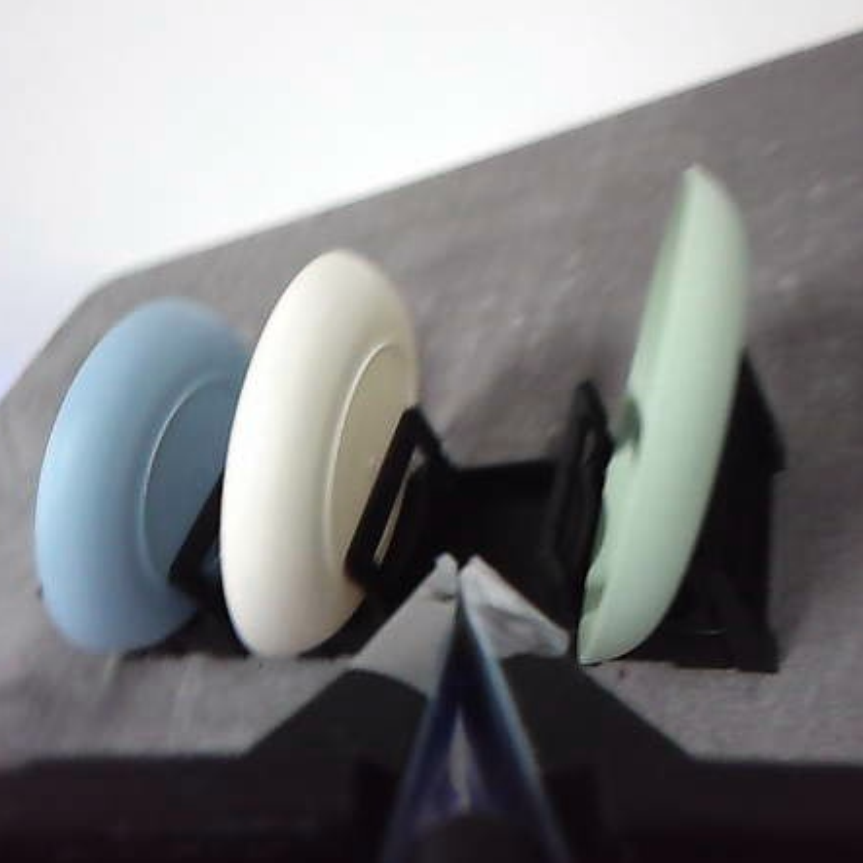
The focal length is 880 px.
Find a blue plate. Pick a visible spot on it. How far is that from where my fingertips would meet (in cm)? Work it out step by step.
Where the fingertips would meet: pixel (460, 587), depth ~ 13.4 cm
Blue plate: pixel (117, 470), depth ~ 42.5 cm
Ahead = object depth - fingertip depth = 42.5 - 13.4 = 29.1 cm
Right of the fingertips ~ -16.6 cm
Down from the fingertips ~ -0.1 cm
Distance = sqrt(ahead**2 + right**2 + down**2) = sqrt(29.1**2 + (-16.6)**2 + (-0.1)**2) = 33.5 cm
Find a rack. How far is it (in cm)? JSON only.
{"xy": [729, 540], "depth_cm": 32.5}
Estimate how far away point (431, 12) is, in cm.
72.9
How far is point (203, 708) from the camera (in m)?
0.503
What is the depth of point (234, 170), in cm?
90.7
